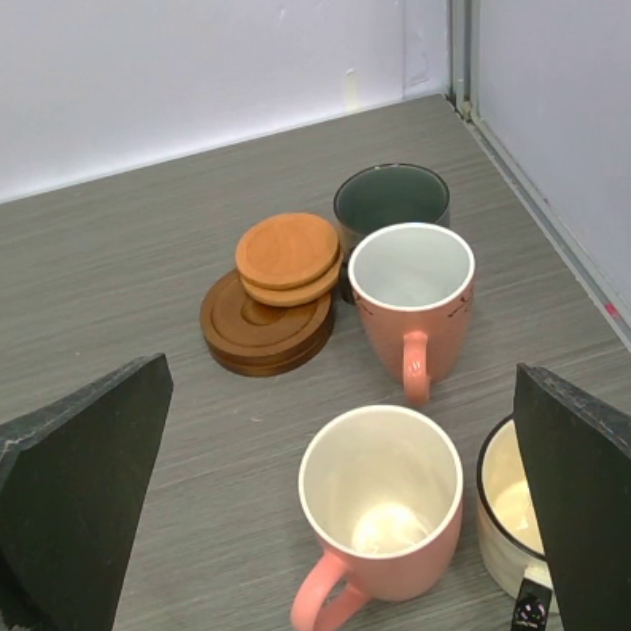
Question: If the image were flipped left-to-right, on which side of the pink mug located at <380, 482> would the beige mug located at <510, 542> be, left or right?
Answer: left

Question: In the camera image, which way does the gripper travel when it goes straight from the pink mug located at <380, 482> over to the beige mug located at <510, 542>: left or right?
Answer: right

